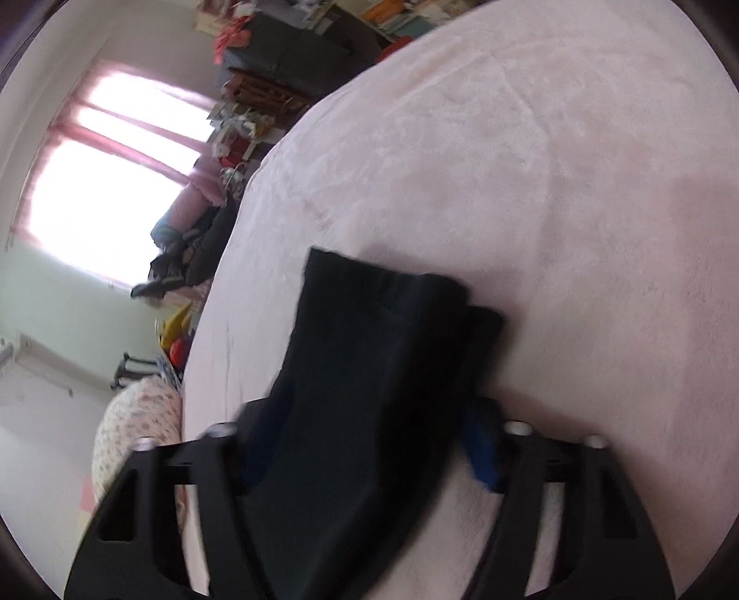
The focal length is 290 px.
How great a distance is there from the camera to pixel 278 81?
3.852 ft

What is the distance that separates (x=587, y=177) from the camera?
8.3 cm

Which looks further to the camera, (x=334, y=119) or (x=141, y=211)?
(x=141, y=211)

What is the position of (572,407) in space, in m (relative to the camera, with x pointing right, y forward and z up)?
(0.064, 0.069, -0.034)

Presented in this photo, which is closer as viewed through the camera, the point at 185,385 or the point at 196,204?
the point at 185,385

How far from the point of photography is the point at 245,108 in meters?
1.542

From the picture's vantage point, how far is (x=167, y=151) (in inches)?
64.15

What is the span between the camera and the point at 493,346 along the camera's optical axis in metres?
0.099

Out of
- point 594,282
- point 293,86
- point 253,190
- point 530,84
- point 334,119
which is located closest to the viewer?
point 594,282

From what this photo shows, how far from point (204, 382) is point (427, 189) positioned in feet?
2.261

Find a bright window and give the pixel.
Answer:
(102, 185)

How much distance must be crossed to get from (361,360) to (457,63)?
0.267 meters

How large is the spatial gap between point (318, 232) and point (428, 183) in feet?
0.470

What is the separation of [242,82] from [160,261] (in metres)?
1.106

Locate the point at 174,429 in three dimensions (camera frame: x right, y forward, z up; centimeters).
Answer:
(-71.6, 78.5, -47.1)

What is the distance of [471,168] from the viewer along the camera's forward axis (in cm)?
13.9

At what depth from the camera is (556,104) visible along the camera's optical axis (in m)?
0.099

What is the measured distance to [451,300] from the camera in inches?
4.27
